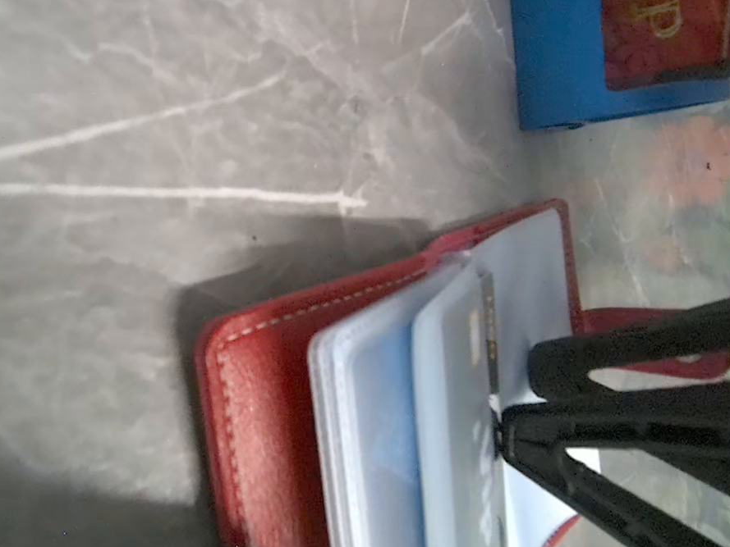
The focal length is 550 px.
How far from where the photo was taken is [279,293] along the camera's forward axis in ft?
0.326

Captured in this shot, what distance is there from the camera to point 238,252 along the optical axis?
92 millimetres

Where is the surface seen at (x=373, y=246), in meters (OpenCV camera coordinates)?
(0.000, -0.005, 0.121)

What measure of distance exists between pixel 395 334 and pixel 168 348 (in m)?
0.041

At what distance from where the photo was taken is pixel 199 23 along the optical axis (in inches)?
3.36

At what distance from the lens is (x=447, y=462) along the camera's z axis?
0.109 m

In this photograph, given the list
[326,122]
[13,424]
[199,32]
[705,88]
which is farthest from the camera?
[705,88]

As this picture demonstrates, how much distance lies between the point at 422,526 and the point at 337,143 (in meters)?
0.072

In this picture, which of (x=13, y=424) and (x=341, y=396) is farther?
(x=341, y=396)

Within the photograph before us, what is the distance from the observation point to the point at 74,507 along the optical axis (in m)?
0.070

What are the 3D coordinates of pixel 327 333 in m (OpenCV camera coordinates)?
(-0.007, 0.009, 0.092)

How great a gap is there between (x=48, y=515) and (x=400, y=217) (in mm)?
89

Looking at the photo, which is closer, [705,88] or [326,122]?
[326,122]

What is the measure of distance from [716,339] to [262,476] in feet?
0.352

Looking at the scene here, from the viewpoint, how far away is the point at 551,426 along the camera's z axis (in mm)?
139

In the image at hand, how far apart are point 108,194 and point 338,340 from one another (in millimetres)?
42

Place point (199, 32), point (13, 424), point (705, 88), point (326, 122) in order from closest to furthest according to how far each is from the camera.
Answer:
point (13, 424)
point (199, 32)
point (326, 122)
point (705, 88)

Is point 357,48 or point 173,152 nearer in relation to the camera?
point 173,152

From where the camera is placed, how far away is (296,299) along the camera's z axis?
0.328 ft

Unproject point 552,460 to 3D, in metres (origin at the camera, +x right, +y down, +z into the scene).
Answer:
(0.041, 0.041, 0.139)

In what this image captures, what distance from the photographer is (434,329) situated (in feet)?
0.350

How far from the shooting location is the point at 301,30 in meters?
0.104

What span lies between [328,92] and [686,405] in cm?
9.1
